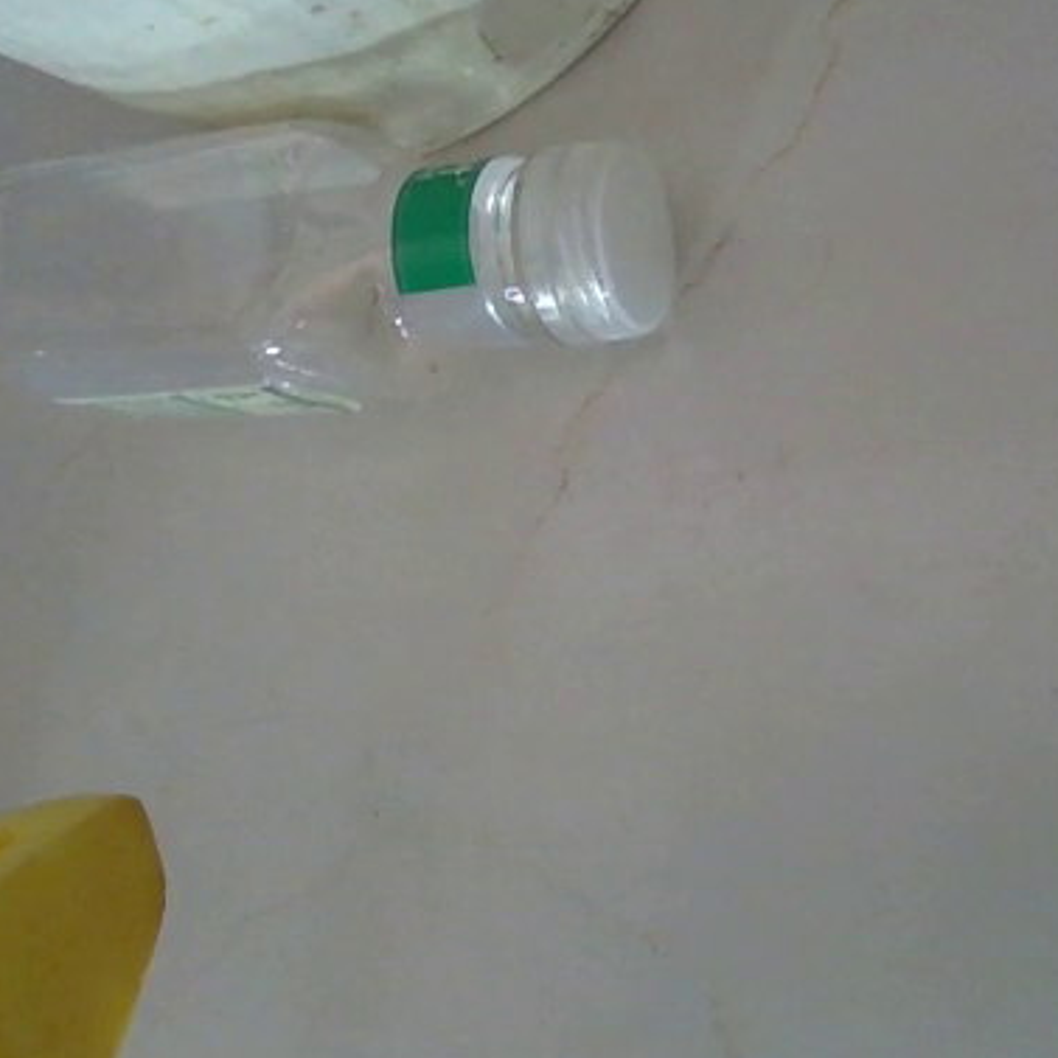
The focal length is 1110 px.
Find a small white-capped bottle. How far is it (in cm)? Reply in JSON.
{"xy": [329, 282], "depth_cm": 22.7}
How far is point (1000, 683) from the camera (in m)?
0.20
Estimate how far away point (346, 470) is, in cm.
27.8
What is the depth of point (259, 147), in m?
0.24
